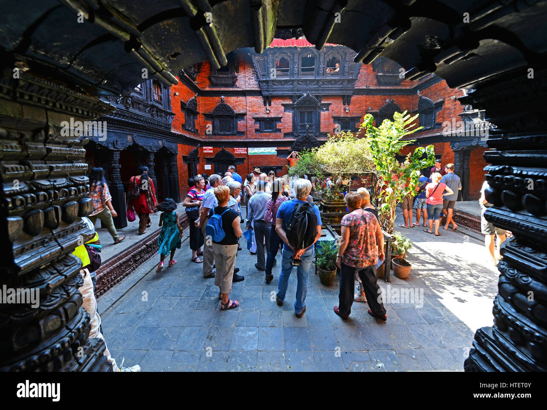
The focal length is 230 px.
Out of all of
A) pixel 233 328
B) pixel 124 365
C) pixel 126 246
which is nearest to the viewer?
pixel 124 365

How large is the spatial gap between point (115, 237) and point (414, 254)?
7815 millimetres

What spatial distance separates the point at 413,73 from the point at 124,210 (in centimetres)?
836

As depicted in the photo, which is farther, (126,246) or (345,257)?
(126,246)

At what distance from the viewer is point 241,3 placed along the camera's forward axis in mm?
1452

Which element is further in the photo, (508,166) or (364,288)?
(364,288)

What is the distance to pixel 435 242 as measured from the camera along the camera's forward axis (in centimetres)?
715

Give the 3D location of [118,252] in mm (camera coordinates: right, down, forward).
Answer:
(-3540, 1074, 5207)

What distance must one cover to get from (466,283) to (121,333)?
6.17 meters

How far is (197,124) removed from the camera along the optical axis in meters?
16.1

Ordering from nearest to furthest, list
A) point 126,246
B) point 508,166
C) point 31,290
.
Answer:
point 31,290
point 508,166
point 126,246

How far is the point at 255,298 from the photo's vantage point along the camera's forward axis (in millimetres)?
4161

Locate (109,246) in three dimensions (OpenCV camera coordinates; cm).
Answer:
(-403, 102, 563)

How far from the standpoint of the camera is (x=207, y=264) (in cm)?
491

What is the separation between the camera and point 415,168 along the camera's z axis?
15.3 feet

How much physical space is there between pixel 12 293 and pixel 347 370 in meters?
2.99

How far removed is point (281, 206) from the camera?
3662mm

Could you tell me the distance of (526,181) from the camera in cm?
142

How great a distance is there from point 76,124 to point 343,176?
23.0 ft

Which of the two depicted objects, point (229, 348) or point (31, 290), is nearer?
point (31, 290)

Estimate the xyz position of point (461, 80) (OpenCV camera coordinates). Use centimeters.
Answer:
(145, -96, 175)

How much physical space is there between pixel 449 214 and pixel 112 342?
33.6 feet
